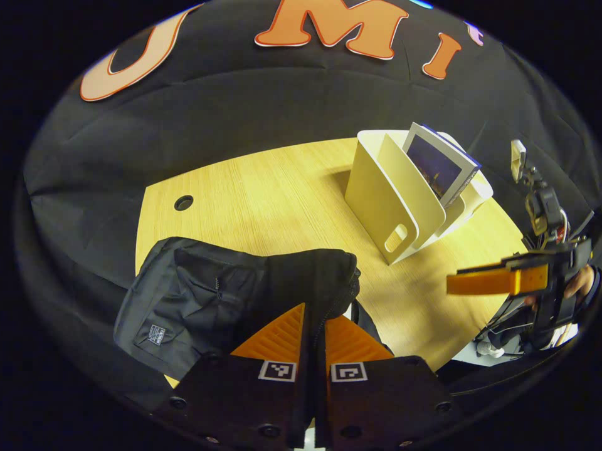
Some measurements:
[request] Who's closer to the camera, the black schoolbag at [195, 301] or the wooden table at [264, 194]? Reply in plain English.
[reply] Pretty sure it's the black schoolbag.
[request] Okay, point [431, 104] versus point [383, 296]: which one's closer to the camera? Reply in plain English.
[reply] Point [383, 296], by the look of it.
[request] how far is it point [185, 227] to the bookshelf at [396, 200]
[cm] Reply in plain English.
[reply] My estimate is 46 centimeters.
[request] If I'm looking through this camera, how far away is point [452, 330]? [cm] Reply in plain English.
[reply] Looks like 29 centimeters.
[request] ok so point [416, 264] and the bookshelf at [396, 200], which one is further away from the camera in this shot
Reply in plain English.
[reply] I think point [416, 264].
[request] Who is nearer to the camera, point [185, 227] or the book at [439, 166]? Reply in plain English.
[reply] The book at [439, 166], I think.
